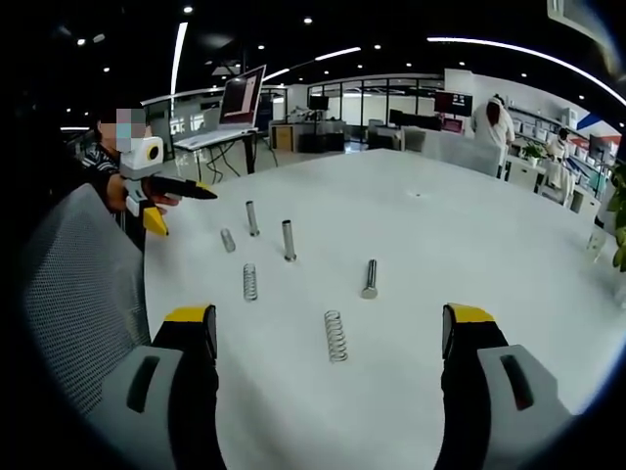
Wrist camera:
camera to the point at x=362, y=63 distance pls
[cm] Number only.
407.0

Range to the point at x=491, y=277? [cm] Number only.
23.9

Report the point-to-point distance between the point at x=359, y=228 and the point at x=491, y=277. [cm] Number only.
26.1

How far off is the point at x=257, y=274 from whoever took this picture? [cm] Number only.
27.0

depth check: the point at x=359, y=228 vs the point at x=404, y=96, which is farther
point at x=404, y=96

Is the point at x=218, y=143 more than 130 cm from where the picture was taken?
no

